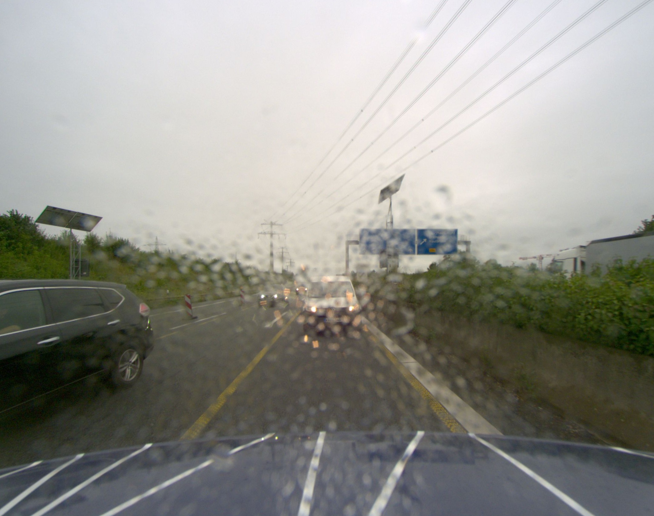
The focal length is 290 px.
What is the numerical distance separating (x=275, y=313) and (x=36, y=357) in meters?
13.4

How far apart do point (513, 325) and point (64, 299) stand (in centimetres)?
602

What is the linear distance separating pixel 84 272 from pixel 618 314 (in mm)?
22914

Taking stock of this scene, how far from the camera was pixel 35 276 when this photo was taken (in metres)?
17.0

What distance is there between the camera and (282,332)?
9.81 m

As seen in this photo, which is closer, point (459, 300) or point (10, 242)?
point (459, 300)

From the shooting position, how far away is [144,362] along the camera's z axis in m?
4.69

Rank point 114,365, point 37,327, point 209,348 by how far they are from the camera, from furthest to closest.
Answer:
1. point 209,348
2. point 114,365
3. point 37,327

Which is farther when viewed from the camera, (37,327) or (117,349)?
(117,349)

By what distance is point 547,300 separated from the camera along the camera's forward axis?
373 cm

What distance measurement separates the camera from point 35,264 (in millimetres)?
17651

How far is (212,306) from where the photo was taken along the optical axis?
22.6m

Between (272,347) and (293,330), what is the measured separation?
271 centimetres

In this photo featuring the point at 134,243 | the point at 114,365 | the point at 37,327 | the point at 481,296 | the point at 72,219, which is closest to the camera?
the point at 37,327

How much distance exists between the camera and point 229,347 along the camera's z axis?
294 inches

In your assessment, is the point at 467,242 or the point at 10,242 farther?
the point at 467,242

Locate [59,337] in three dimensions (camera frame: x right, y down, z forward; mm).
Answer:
(-3151, 937, 3305)

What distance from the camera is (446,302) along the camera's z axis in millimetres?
6216

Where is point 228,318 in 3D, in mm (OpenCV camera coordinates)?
(-4882, 3029, 14035)

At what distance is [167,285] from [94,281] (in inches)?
432

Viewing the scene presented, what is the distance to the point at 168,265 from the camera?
4093 cm

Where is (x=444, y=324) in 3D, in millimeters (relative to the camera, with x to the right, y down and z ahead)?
(2656, 1501, 6459)

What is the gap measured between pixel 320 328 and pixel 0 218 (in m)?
26.1
